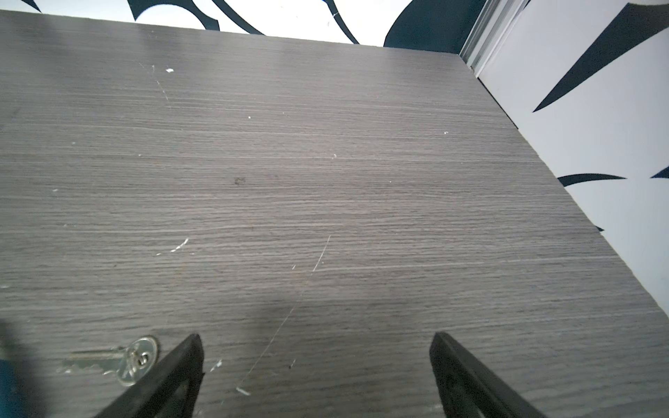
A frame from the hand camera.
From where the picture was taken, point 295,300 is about 14 cm away.
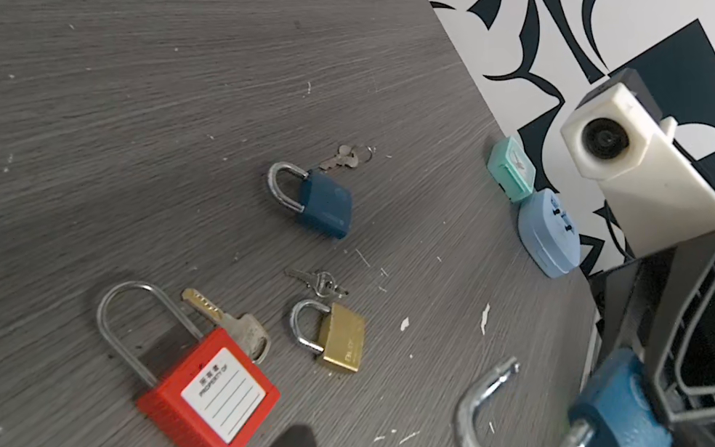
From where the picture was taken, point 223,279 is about 30 cm away.
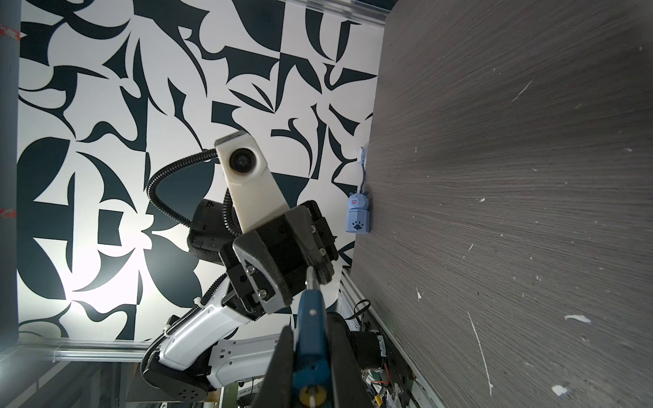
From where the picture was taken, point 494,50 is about 29 cm away.
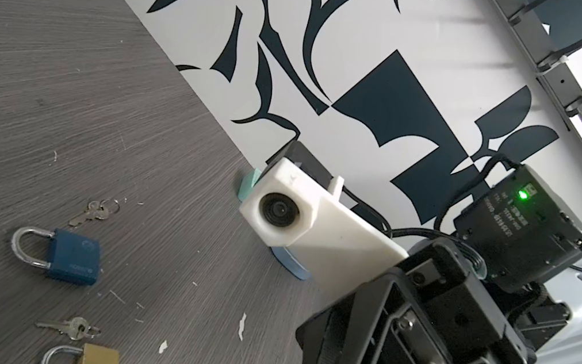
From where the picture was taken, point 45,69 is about 41 cm away.
